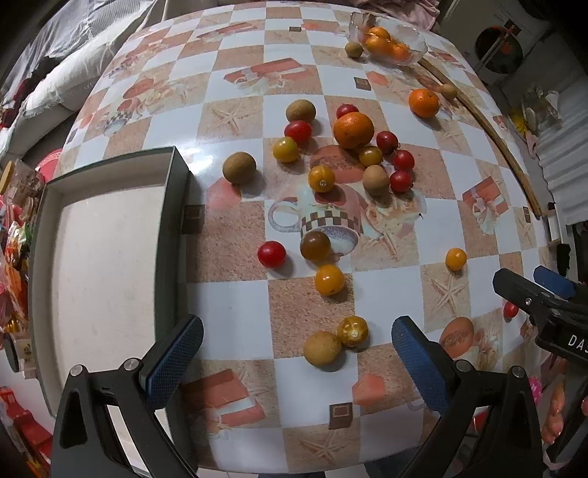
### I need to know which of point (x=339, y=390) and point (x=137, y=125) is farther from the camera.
Point (x=137, y=125)

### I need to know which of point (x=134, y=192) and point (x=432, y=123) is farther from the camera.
Point (x=432, y=123)

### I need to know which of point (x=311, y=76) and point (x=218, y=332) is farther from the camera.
Point (x=311, y=76)

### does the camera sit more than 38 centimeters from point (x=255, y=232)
No

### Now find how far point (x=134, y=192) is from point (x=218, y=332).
15.1 centimeters

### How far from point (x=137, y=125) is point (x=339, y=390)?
34.2 centimeters

